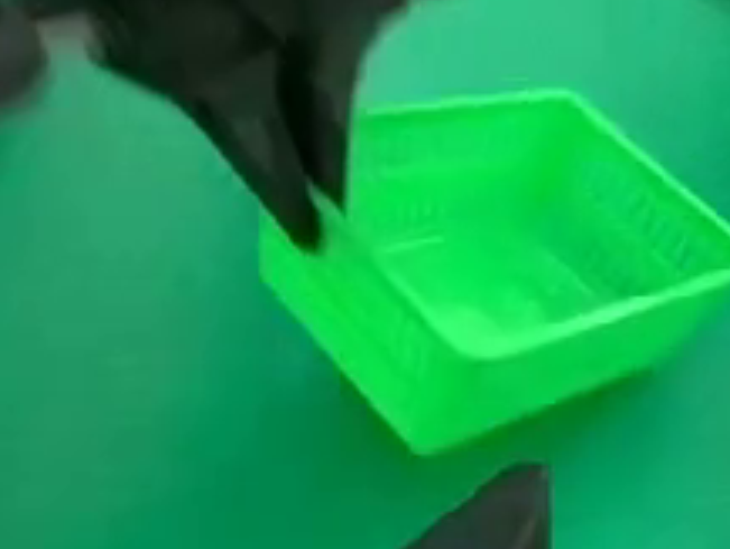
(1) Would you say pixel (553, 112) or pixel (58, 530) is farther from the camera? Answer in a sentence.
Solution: It's pixel (553, 112).
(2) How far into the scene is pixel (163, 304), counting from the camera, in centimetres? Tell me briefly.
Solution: Somewhere near 40 centimetres.
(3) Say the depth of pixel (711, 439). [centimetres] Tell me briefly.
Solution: Depth: 38 centimetres.
